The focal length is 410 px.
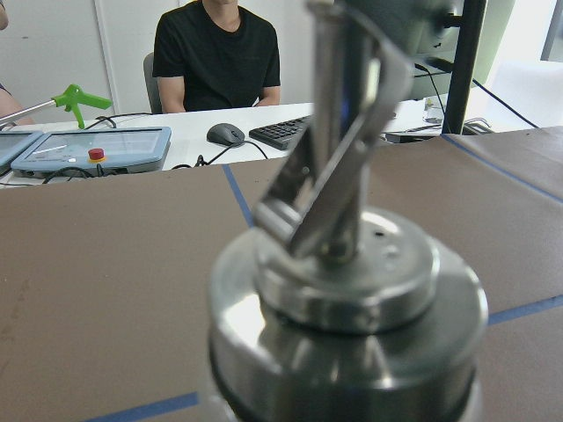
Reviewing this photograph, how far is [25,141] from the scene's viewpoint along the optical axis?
931 mm

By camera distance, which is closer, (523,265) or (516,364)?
(516,364)

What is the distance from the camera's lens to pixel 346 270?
0.162 m

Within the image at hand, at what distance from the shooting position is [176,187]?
55.7 centimetres

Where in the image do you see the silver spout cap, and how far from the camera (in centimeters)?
(342, 264), 16.5 centimeters

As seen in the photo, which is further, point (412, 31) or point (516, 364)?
point (412, 31)

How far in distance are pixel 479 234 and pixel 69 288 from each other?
42.8cm

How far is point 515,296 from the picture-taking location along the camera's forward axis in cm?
36.5

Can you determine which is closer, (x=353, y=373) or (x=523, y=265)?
(x=353, y=373)

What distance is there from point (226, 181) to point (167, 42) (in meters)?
1.050

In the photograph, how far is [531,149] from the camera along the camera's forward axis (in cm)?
70.2

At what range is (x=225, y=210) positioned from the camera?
1.651 ft

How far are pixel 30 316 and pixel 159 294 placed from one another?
0.344 feet

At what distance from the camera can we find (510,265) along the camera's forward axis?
408 mm

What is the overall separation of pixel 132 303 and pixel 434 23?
2.463 ft

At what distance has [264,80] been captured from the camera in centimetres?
157.4

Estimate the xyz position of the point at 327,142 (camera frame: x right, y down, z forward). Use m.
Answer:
(0.017, -0.025, 0.150)

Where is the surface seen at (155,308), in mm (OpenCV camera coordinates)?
(-109, 85, 350)
